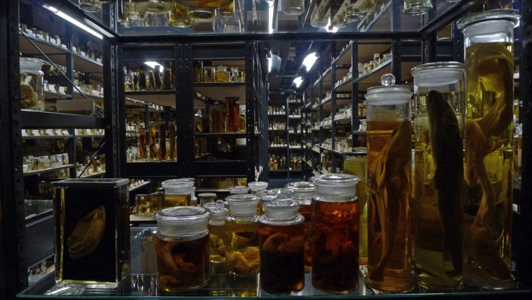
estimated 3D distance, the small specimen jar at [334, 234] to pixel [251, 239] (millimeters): 180
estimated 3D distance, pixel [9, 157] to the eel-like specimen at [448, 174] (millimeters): 791
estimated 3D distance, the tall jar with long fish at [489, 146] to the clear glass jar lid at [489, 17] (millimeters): 230
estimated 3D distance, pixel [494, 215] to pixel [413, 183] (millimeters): 148
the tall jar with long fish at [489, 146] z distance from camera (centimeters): 70
